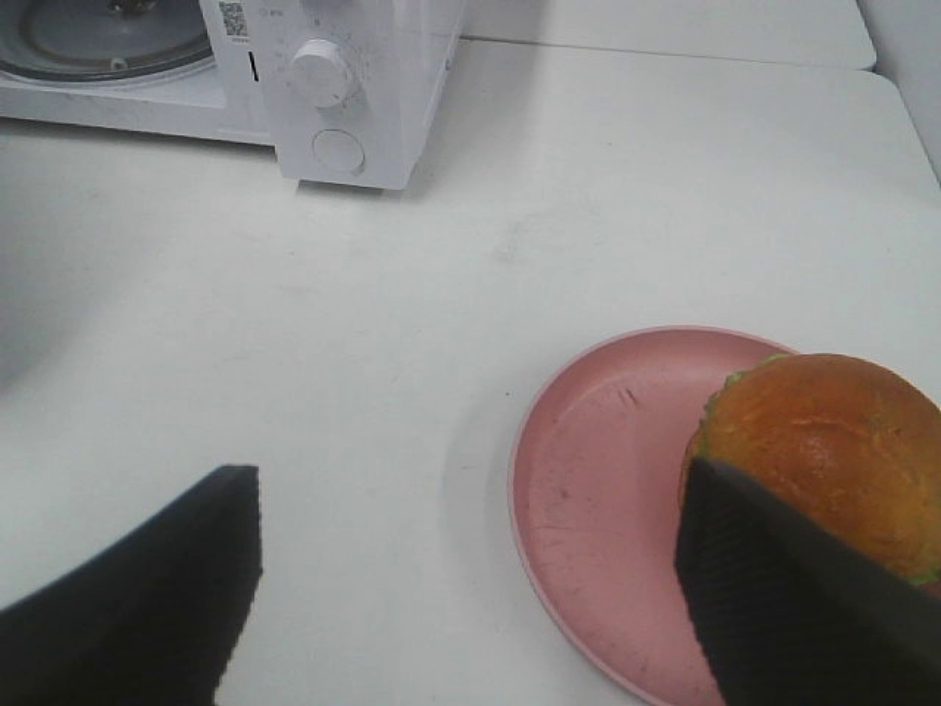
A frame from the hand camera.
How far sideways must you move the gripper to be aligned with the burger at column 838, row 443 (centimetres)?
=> Right by 14.2cm.
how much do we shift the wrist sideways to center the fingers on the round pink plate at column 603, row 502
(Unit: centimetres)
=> Right by 7.3cm.
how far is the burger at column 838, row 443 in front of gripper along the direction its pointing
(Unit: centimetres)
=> 14.3cm.
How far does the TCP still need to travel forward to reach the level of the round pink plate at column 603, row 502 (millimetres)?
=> 219mm.
